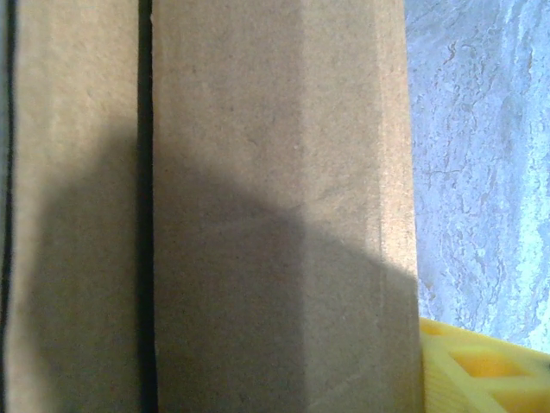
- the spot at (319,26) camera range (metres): 0.06
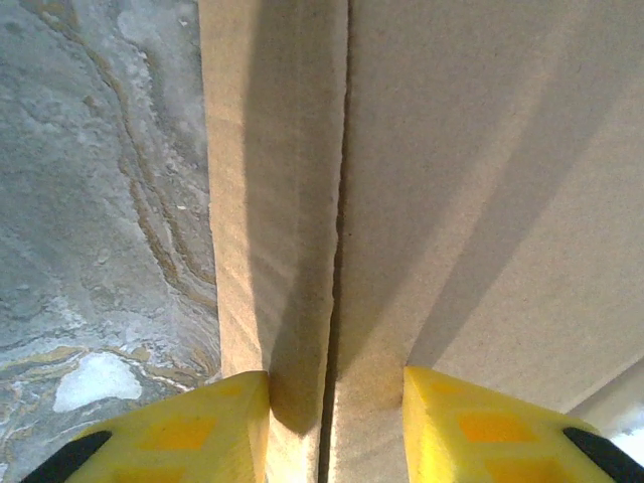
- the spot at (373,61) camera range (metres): 0.06
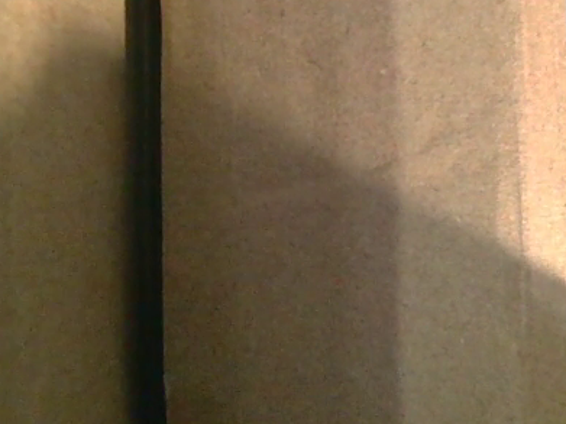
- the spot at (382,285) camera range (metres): 0.06
